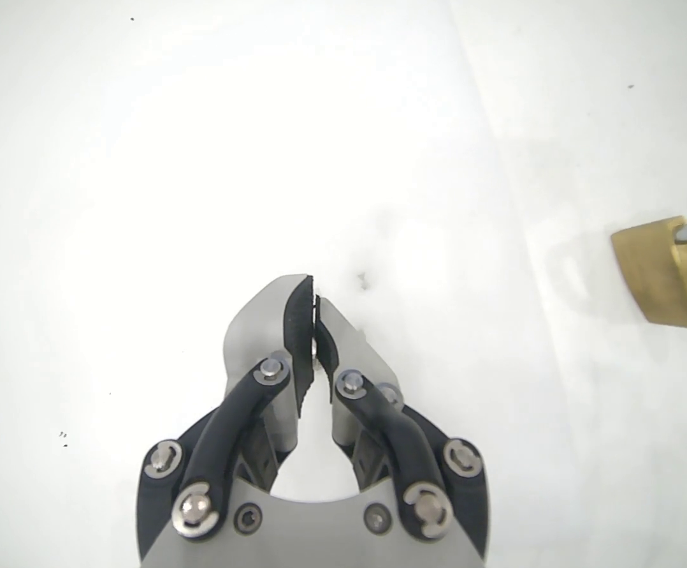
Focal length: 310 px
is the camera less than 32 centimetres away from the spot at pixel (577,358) yes
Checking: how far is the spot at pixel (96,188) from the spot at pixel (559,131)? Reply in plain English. A string stretched from the spot at pixel (96,188) to the spot at pixel (559,131) would measure 25.9 centimetres.
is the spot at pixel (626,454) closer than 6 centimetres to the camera no
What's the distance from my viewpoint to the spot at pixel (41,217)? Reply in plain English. Along the camera's viewing axis, the spot at pixel (41,217) is 18.7 centimetres out.
